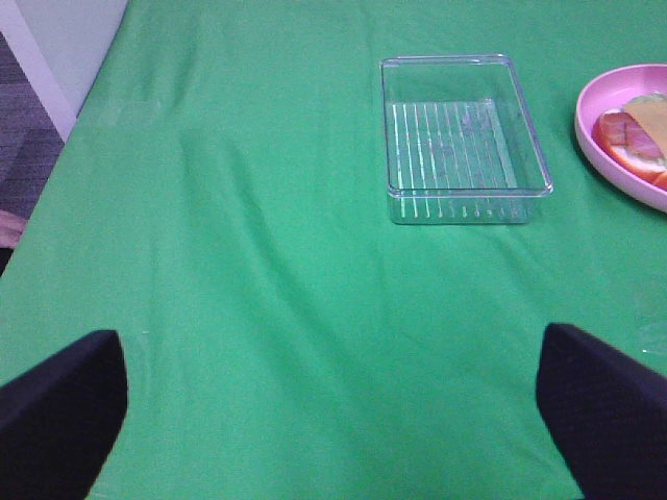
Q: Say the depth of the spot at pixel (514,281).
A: Estimated at 41.8cm.
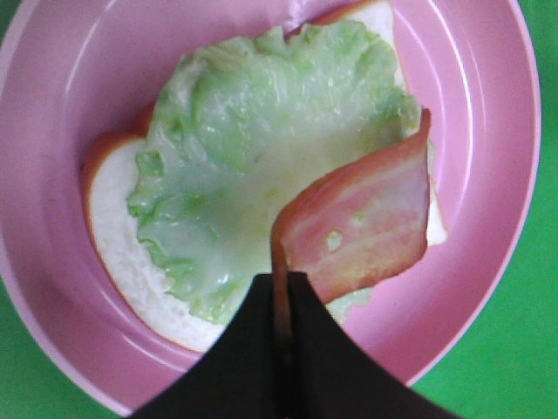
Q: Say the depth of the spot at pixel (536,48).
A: Estimated at 21.7cm.
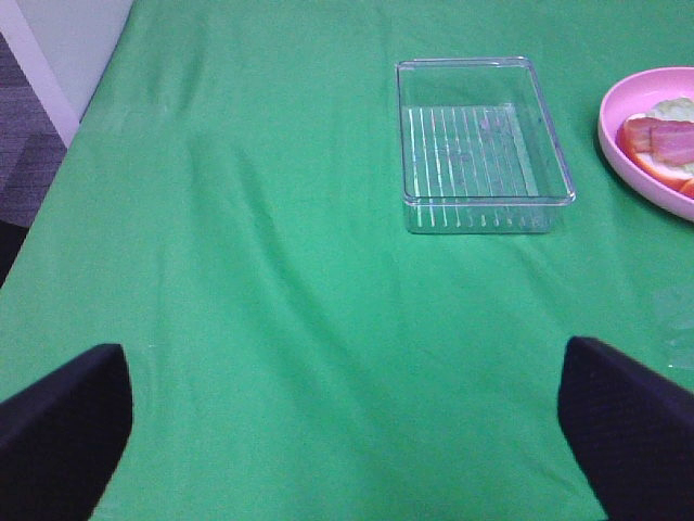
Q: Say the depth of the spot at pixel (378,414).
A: Estimated at 36.0cm.
